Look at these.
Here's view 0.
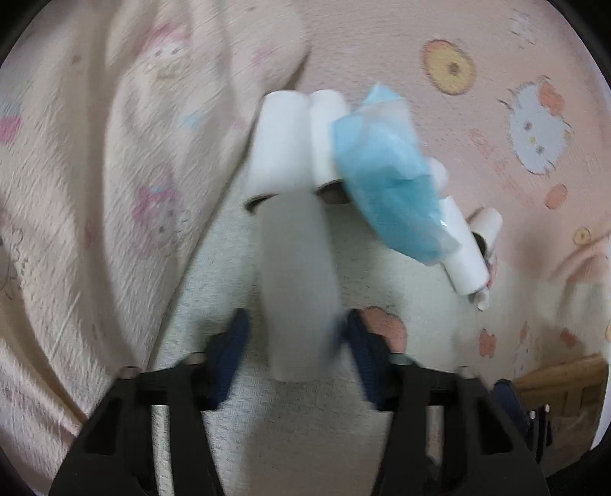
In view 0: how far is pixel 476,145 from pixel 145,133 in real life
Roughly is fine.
About 0.33 m.
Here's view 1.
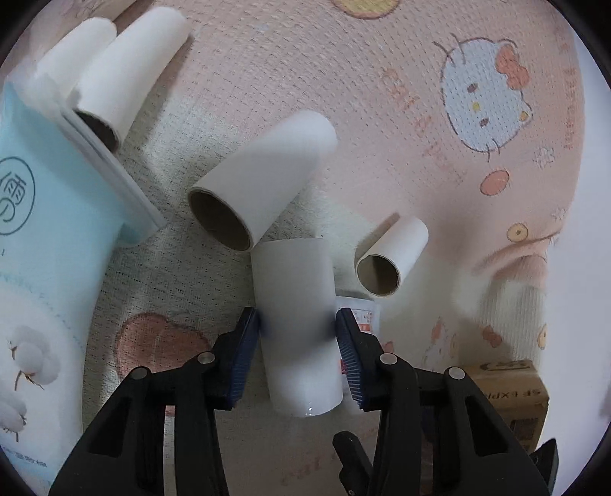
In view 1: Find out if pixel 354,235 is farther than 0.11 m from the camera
Yes.
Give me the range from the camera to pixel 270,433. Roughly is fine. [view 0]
About 0.12 m.
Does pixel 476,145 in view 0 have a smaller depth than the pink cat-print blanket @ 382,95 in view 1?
No.
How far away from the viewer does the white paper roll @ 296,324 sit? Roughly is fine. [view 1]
About 0.11 m.
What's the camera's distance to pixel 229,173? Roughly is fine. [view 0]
About 0.15 m.
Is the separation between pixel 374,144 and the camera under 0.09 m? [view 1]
No.
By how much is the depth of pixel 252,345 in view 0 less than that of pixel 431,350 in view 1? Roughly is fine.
0.13 m.
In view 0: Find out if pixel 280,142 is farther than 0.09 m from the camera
Yes.
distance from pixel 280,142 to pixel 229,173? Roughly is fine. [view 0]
About 0.04 m.
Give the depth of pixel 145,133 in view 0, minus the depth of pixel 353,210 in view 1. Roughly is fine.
-0.11 m.
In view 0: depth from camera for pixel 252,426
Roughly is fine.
About 0.12 m.
